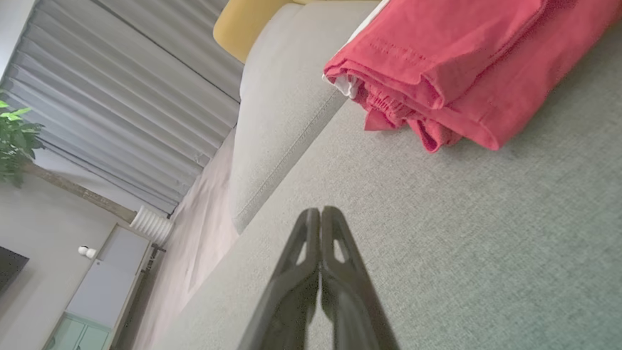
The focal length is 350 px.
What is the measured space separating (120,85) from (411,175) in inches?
160.81

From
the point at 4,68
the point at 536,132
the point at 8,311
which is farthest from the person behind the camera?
the point at 4,68

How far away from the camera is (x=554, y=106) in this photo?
17.6 centimetres

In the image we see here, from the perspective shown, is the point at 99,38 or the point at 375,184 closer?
the point at 375,184

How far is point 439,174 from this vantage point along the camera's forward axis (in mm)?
214

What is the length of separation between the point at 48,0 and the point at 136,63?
89.5cm

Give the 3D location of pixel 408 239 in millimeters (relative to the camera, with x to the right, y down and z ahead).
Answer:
(58, 38, 205)

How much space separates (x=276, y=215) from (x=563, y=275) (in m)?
0.295

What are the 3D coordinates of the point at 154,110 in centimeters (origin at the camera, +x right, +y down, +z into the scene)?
(-168.5, -68.8, 382.5)

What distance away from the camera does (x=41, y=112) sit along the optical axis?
3.630m

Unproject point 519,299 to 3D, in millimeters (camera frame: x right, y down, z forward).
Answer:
(88, 52, 143)

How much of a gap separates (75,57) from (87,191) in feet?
4.336

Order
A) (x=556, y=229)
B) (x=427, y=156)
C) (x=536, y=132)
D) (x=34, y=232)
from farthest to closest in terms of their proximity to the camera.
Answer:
1. (x=34, y=232)
2. (x=427, y=156)
3. (x=536, y=132)
4. (x=556, y=229)

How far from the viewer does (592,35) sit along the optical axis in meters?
0.156

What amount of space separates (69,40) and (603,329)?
431.6cm

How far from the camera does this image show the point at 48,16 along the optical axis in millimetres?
3309

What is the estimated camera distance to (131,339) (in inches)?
97.95

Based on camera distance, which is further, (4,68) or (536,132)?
(4,68)

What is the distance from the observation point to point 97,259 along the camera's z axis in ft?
8.739

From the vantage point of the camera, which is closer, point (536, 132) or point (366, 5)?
point (536, 132)

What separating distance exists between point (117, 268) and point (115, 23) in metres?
2.328

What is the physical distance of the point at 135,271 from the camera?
2.812 m

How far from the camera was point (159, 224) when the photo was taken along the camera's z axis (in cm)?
356.1
